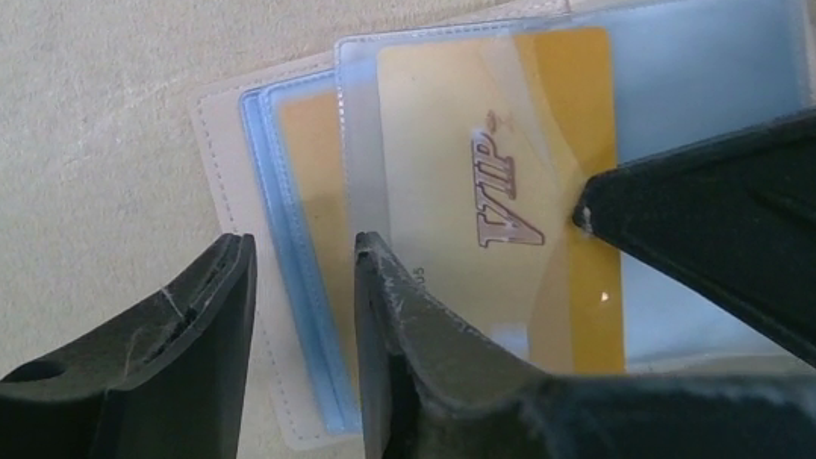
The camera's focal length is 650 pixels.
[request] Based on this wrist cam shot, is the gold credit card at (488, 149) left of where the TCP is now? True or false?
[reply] false
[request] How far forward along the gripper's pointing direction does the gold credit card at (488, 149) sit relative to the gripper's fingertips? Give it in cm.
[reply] 2.6 cm
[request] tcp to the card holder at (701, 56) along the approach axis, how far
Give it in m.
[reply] 0.047 m
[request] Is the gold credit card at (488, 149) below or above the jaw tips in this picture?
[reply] above
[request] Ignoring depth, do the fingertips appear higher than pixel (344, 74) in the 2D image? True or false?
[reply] false
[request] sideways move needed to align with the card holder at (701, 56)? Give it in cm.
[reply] right by 10.3 cm
